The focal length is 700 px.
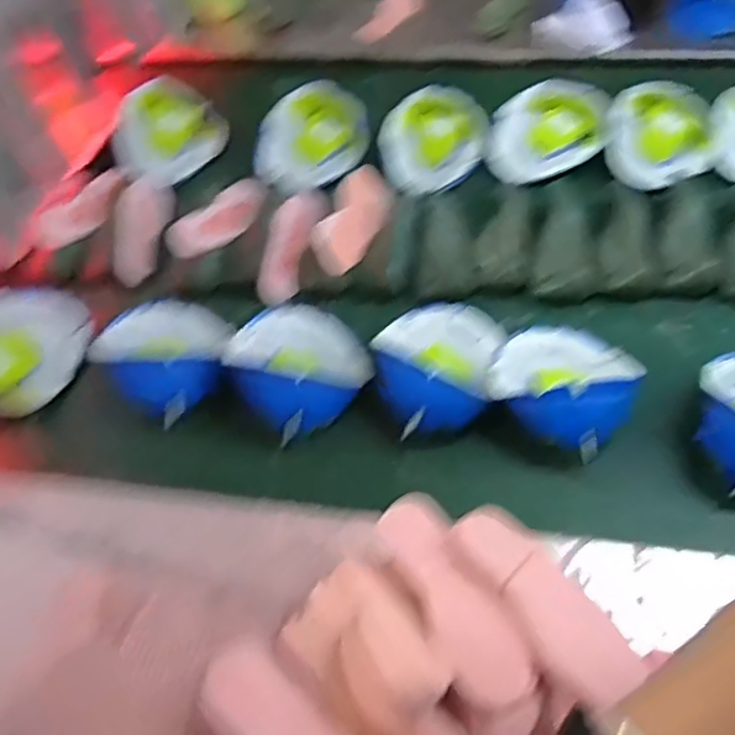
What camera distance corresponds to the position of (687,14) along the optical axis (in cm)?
110.3

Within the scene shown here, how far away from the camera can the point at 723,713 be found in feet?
1.270

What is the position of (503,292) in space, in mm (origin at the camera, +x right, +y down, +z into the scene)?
(157, -87, 793)

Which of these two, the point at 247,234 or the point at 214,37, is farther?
the point at 214,37

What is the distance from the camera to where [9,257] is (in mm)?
863

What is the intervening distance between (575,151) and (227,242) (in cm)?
47.6

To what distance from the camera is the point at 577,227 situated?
832 mm

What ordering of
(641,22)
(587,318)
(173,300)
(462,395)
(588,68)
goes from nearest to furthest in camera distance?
1. (462,395)
2. (587,318)
3. (173,300)
4. (588,68)
5. (641,22)

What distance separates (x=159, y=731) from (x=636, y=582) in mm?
407

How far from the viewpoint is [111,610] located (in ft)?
2.037

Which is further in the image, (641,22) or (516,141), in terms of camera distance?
(641,22)

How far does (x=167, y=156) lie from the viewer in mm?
1017

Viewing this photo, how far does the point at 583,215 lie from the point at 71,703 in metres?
0.720

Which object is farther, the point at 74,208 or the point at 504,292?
the point at 74,208

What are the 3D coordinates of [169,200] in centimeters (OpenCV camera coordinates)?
(-28.0, -23.8, 100.4)

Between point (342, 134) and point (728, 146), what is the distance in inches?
21.05

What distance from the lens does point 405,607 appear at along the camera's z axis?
0.542m

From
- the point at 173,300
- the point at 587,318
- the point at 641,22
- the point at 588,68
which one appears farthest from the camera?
the point at 641,22

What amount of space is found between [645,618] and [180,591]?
0.400 meters

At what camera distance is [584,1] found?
1.120 metres

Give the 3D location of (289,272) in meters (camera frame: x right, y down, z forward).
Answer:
(-0.092, -0.114, 0.838)

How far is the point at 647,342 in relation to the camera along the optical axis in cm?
75.3

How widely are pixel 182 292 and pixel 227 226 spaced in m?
0.101
